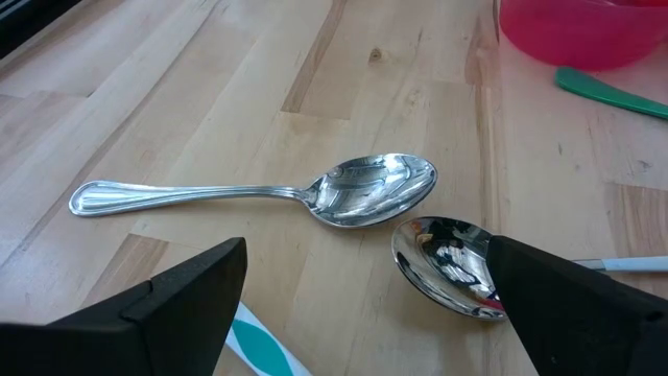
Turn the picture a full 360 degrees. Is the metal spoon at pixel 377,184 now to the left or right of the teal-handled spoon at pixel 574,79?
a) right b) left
b
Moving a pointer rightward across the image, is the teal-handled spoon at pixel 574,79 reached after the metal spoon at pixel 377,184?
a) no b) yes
b
